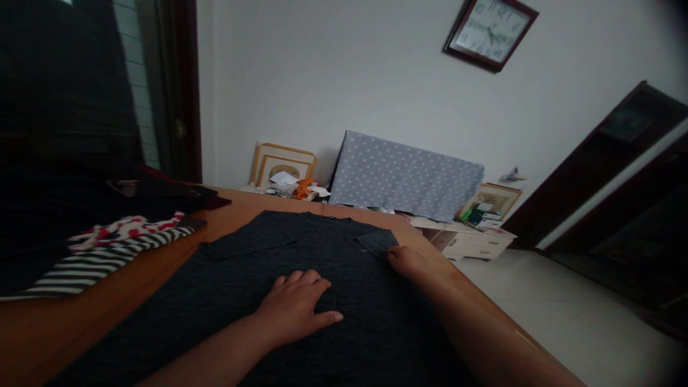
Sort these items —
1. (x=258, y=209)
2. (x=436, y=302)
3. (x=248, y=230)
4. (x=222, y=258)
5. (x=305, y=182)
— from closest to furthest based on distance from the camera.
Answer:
(x=436, y=302)
(x=222, y=258)
(x=248, y=230)
(x=258, y=209)
(x=305, y=182)

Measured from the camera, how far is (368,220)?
29.63 inches

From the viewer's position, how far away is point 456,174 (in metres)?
1.492

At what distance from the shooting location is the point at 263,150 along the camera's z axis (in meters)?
1.421

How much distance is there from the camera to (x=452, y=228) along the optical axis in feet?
5.505

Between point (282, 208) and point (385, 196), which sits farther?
point (385, 196)

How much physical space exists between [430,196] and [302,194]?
3.760 ft

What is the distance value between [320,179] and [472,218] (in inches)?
73.02

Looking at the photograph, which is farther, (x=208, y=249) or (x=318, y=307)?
(x=208, y=249)

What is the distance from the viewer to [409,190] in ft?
4.940

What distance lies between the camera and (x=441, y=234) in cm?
166.1

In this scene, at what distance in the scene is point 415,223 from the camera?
160.9 cm

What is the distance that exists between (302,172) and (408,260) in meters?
1.307

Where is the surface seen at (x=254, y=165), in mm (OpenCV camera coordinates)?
(-791, -382, 1484)

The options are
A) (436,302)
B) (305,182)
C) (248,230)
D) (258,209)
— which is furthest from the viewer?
(305,182)

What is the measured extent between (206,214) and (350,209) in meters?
0.563

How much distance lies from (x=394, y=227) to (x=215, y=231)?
2.097 feet

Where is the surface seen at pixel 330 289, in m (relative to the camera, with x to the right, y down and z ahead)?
(-0.031, 0.257, 0.363)

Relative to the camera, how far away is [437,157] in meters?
1.391

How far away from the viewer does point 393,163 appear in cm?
135.0

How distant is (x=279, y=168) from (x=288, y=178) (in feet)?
0.602

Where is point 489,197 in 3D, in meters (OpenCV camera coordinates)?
(1.687, -0.020, 2.013)

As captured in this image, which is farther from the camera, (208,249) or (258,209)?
(258,209)
